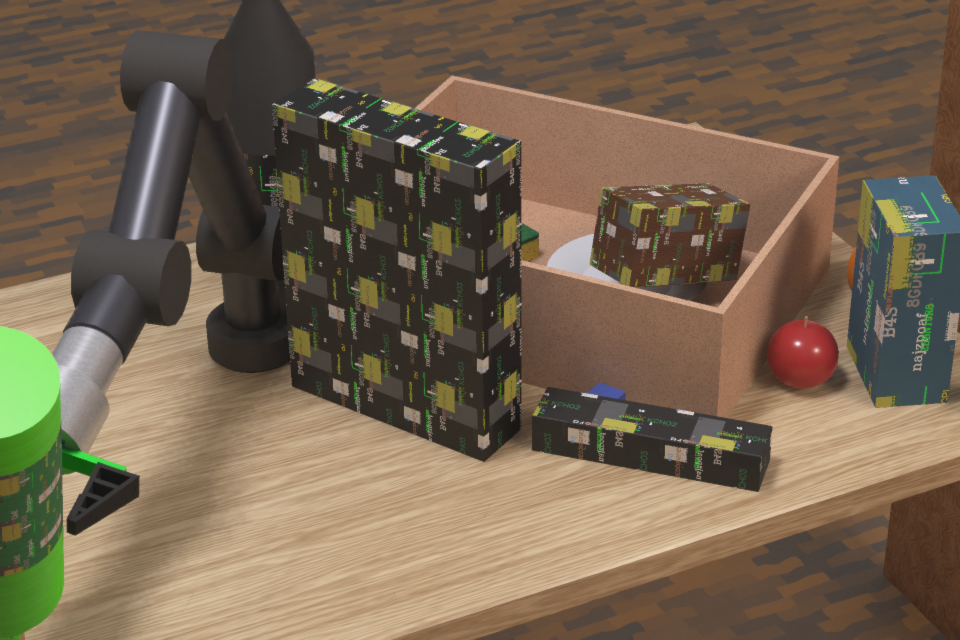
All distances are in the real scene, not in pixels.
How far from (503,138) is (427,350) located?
7.72 inches

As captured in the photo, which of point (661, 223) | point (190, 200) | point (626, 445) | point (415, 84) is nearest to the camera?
point (626, 445)

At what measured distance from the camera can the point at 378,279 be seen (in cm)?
173.2

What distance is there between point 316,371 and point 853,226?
1927 mm

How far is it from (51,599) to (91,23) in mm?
2995

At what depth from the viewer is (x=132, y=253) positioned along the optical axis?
154.7 centimetres

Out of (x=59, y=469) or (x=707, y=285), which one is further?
(x=707, y=285)

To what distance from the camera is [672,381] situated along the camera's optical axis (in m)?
1.784

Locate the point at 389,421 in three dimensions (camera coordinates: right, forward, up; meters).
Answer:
(-0.077, 1.805, -0.086)

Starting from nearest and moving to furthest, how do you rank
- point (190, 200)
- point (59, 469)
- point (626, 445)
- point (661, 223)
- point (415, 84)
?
1. point (59, 469)
2. point (626, 445)
3. point (661, 223)
4. point (190, 200)
5. point (415, 84)

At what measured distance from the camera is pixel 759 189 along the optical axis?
6.562 feet

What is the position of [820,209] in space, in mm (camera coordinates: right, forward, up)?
(310, 1935, 101)

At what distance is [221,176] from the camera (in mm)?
1723

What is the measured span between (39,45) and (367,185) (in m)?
2.689

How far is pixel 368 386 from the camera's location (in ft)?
5.904

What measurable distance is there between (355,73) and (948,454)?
2.490 meters

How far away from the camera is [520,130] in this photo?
2.090m

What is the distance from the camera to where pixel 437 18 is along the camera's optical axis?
14.142 feet

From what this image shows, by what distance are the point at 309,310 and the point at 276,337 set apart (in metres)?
0.078

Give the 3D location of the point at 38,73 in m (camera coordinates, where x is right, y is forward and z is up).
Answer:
(-0.856, 4.115, 0.478)

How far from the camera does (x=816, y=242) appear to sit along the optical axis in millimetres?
1950

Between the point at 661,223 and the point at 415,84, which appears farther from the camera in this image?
the point at 415,84

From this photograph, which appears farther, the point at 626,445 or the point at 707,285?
the point at 707,285
